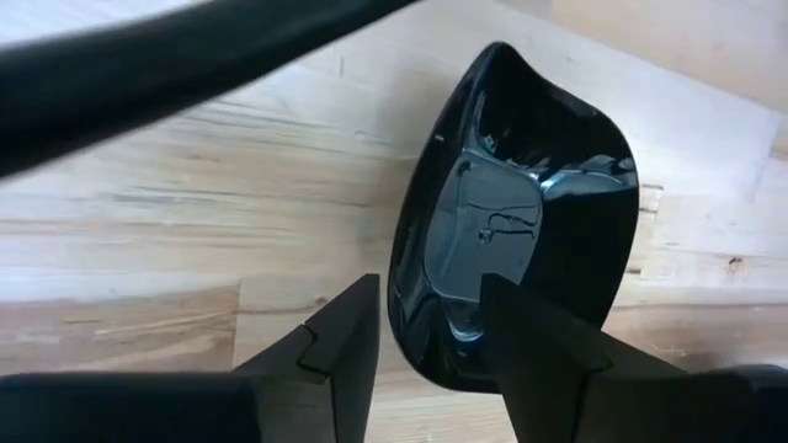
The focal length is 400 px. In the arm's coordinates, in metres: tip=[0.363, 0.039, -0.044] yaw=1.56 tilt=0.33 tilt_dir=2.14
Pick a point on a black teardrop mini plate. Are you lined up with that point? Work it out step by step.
Black teardrop mini plate: at (517, 211)
Spot straight below the gripper: (432, 293)
Error right in the picture ≈ 0.029 m
Error up in the picture ≈ 0.021 m
Picture right, in the arm's axes = (cos(yaw), sin(yaw)) = (cos(1.56), sin(1.56)) = (0.011, 1.000)
Picture up, in the arm's axes = (-sin(yaw), cos(yaw)) = (-1.000, 0.011)
Move = error right × picture right + error up × picture up = 0.029 × (0.011, 1.000) + 0.021 × (-1.000, 0.011) = (-0.021, 0.029) m
Goal = tip + move = (0.363, 0.039) + (-0.021, 0.029) = (0.342, 0.068) m
Distance to move = √((-0.021)² + 0.029²) = 0.036 m
Lined up (within 0.02 m)? 0.036 ≥ 0.02, so no
